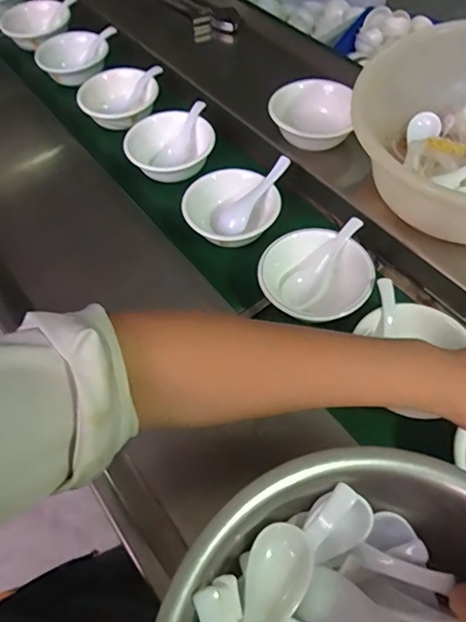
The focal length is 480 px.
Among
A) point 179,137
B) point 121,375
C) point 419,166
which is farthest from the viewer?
point 179,137

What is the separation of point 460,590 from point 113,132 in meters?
0.644

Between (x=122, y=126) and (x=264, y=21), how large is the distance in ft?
0.951

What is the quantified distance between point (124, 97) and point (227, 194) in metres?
0.263

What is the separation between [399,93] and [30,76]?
0.716 metres

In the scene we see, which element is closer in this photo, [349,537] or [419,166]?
[349,537]

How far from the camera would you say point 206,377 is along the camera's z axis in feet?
0.903

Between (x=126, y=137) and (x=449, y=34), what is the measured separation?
400 mm

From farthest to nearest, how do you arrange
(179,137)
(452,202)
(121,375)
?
(179,137), (452,202), (121,375)

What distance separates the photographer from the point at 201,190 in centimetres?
56.5

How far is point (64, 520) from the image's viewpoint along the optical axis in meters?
1.230

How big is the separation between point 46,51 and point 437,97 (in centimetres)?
59.7

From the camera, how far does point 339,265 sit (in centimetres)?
50.7

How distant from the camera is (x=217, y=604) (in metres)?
0.263

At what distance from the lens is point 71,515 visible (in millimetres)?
1240

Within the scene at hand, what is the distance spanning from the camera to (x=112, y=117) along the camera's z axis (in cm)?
67.8

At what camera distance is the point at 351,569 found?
31.3cm

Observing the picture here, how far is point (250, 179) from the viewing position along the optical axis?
56.5 centimetres

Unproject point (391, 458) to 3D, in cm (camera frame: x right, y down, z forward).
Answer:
(9.9, 9.1, 29.9)

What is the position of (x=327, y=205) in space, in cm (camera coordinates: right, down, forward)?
(11.6, -13.0, 59.1)

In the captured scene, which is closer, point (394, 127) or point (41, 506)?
point (394, 127)

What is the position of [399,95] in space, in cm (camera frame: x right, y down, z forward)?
(19.7, -25.4, 56.8)

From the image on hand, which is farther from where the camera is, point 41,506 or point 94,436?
point 41,506
